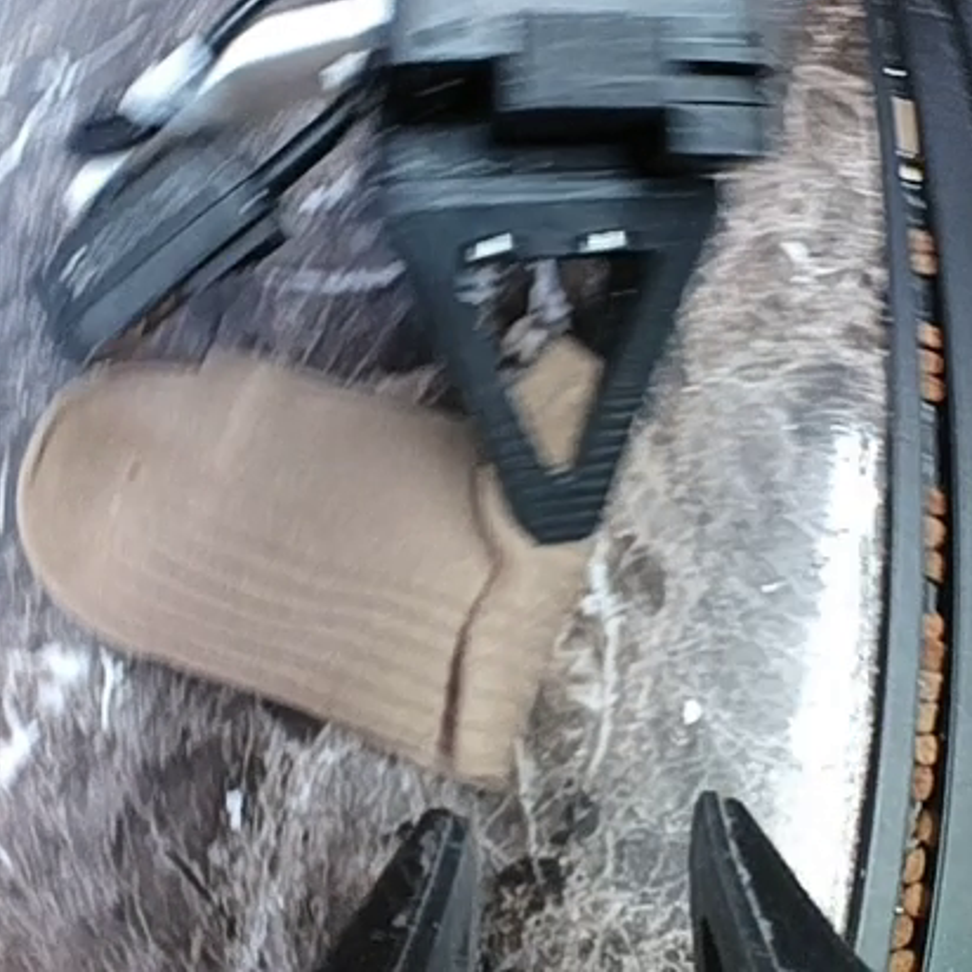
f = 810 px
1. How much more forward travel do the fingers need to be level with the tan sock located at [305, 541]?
88 millimetres.
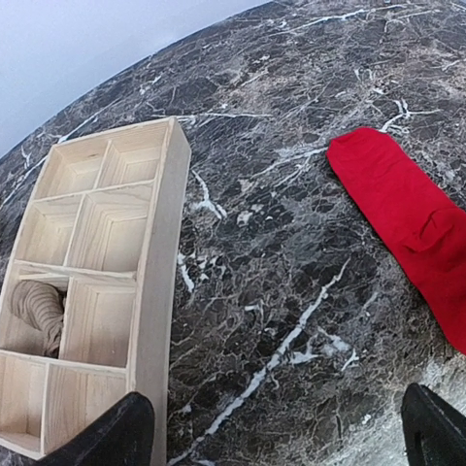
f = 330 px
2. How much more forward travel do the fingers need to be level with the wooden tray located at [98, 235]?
198 millimetres.
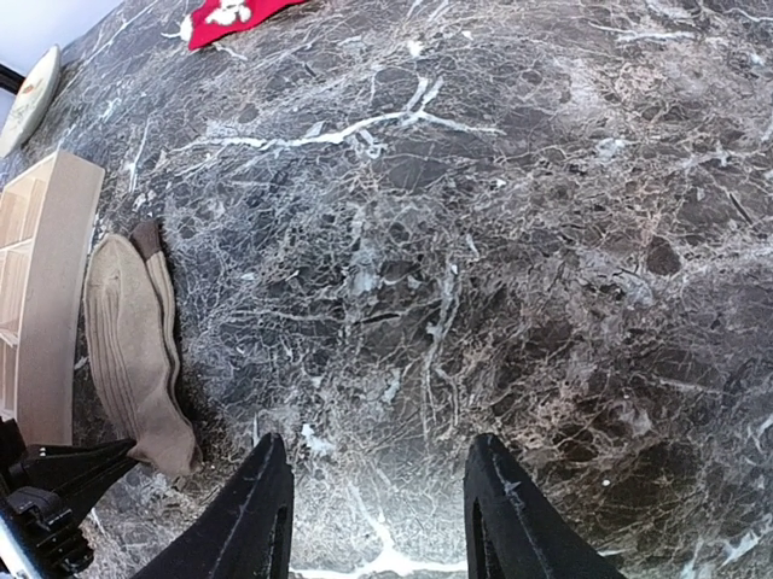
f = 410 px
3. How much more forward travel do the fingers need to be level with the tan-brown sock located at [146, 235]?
183 millimetres.
